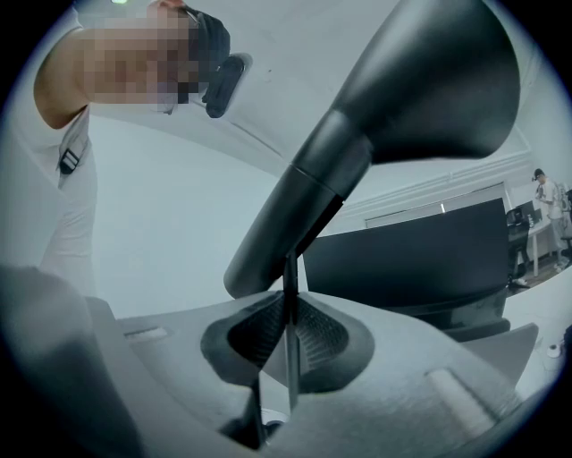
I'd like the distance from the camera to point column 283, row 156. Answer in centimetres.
about 297 cm
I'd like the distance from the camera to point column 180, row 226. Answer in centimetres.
about 106 cm
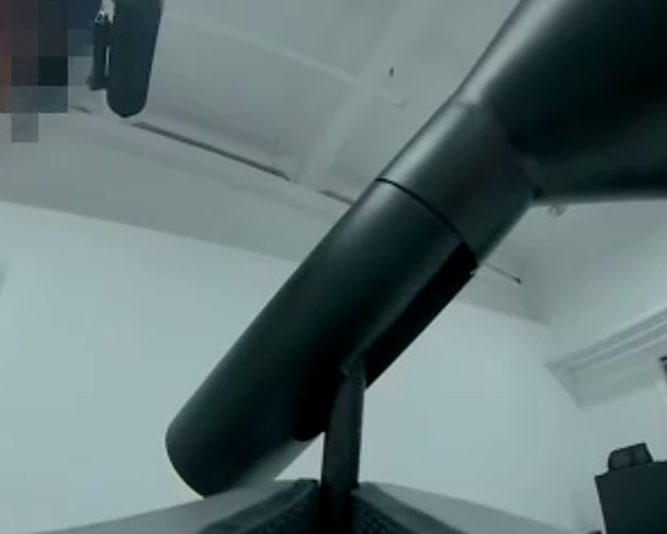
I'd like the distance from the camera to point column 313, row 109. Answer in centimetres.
about 246 cm
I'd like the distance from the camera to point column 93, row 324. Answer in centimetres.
about 131 cm
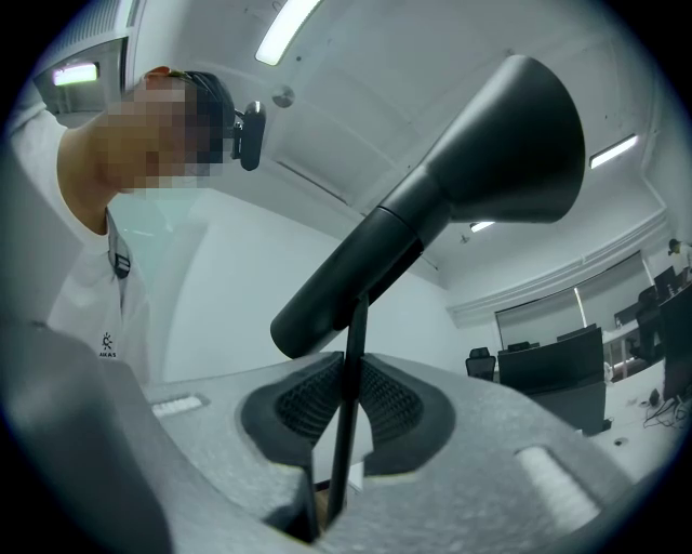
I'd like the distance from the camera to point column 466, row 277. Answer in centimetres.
about 330 cm
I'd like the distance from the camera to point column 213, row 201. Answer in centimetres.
about 119 cm
